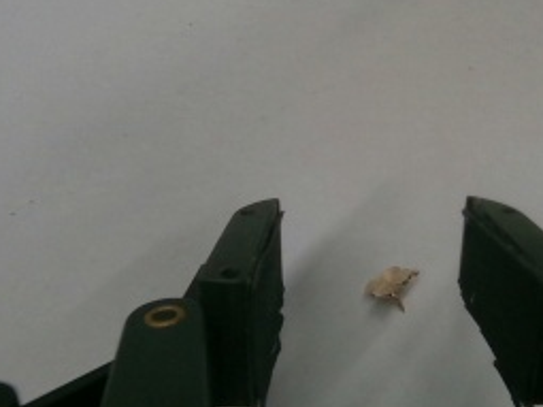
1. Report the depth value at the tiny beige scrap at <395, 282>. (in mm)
roughly 127 mm
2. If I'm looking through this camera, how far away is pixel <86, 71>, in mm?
roughly 165 mm
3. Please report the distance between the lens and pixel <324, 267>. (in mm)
roughly 131 mm
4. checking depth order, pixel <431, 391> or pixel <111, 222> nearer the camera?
pixel <431, 391>
